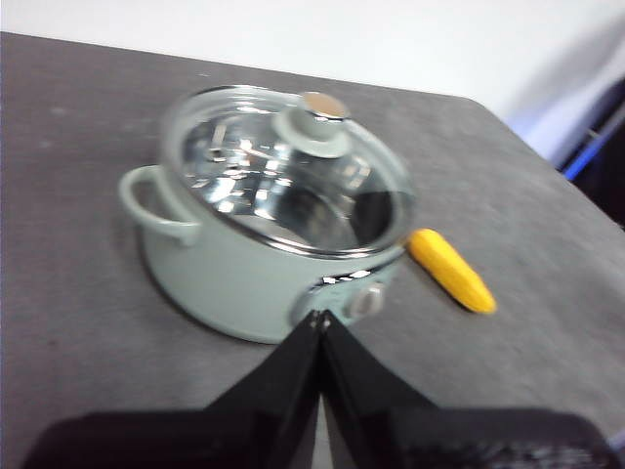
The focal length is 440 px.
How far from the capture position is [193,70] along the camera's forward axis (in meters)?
0.741

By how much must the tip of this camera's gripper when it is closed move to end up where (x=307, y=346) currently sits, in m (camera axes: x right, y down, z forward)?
(-0.003, -0.001, -0.028)

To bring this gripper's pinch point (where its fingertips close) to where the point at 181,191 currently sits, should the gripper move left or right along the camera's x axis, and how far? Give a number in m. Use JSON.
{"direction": "left", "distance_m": 0.102}

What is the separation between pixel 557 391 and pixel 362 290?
0.307 m

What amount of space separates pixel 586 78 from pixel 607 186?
14.77 inches

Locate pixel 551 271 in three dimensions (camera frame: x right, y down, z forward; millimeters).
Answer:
(357, 56, 688)

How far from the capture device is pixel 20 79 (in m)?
0.570

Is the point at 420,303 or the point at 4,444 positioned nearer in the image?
the point at 4,444

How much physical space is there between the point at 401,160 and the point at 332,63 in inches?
11.67

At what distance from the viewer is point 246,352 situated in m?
0.402

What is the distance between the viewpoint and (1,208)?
42.0cm

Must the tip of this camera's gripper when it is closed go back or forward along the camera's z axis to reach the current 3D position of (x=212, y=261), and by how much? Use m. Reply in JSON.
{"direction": "forward", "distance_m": 0.204}

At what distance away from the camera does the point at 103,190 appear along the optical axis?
48.3 centimetres

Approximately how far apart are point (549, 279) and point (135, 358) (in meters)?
0.581

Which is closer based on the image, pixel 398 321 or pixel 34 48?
pixel 398 321

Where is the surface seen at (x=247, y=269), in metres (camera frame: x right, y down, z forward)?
(-0.053, 0.025, 0.328)

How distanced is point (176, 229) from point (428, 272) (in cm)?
36.3

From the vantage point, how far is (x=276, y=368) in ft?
0.307

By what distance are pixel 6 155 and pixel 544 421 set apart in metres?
0.558

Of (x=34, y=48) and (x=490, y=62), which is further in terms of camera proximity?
(x=490, y=62)

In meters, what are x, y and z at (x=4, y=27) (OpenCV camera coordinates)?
(-0.455, -0.299, 0.635)

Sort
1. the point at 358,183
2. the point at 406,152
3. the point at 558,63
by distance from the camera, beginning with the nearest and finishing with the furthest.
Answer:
the point at 358,183, the point at 406,152, the point at 558,63

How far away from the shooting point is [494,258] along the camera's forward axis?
0.659m

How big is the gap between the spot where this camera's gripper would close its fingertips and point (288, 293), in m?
0.207

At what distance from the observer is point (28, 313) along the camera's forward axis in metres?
0.358

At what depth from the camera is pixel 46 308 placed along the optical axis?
36.6 cm

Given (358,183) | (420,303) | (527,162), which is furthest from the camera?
(527,162)
